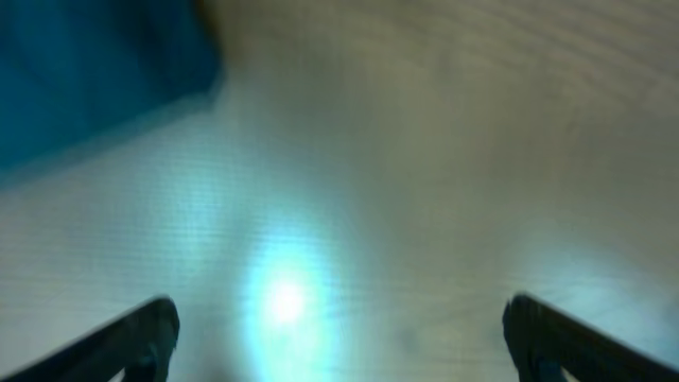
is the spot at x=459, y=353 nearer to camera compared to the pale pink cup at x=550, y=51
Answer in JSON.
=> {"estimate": null}
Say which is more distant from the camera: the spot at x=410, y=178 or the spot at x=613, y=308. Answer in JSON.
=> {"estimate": "spot at x=613, y=308"}
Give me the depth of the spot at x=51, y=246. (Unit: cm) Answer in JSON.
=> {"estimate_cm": 20.9}
